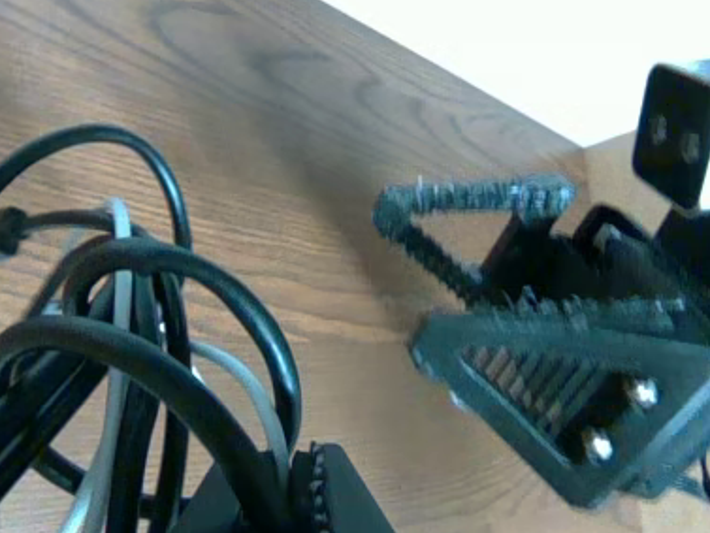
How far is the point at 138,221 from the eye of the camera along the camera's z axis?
0.422 metres

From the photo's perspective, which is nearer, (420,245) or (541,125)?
(420,245)

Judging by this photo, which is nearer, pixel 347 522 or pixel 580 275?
pixel 347 522

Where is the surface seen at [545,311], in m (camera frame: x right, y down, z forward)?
(0.053, 0.013, 0.179)

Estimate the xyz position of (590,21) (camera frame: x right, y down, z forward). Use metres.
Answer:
(0.268, -0.282, 0.732)

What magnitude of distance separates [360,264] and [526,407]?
16.03 inches

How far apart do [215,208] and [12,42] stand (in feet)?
0.596

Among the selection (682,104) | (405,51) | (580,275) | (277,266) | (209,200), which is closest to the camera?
(682,104)

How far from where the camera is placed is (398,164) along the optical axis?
26.24 inches

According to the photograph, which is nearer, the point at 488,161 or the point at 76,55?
the point at 76,55

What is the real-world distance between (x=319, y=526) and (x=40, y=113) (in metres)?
0.392

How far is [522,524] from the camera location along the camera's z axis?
707mm

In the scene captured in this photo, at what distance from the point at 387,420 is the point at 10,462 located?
1.637 feet

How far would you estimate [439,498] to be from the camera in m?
0.609

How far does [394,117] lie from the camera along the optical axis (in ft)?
2.234

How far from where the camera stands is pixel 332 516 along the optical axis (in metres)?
0.070

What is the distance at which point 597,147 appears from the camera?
1.049m

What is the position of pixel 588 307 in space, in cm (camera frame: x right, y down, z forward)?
(6.5, 1.2, 18.1)

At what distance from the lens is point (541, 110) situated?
0.922 metres

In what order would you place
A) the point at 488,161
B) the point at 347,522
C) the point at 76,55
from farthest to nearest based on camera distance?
the point at 488,161 → the point at 76,55 → the point at 347,522

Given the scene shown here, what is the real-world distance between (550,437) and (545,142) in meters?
0.840

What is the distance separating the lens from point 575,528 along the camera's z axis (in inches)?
31.27

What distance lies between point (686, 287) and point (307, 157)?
0.404 m
